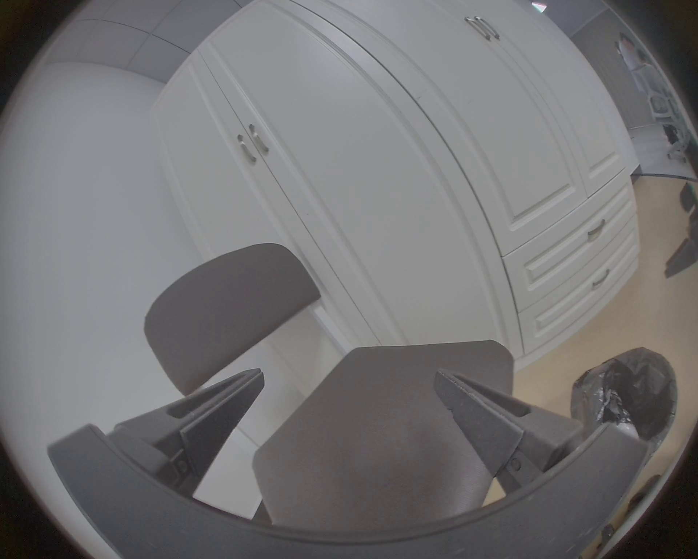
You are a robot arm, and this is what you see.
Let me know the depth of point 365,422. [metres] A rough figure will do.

about 0.24 metres

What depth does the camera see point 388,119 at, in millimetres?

about 352 millimetres

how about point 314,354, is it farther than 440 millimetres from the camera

yes

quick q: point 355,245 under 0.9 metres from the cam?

yes

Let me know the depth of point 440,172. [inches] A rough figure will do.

about 15 inches

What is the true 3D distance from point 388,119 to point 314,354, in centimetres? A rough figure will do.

about 69 centimetres

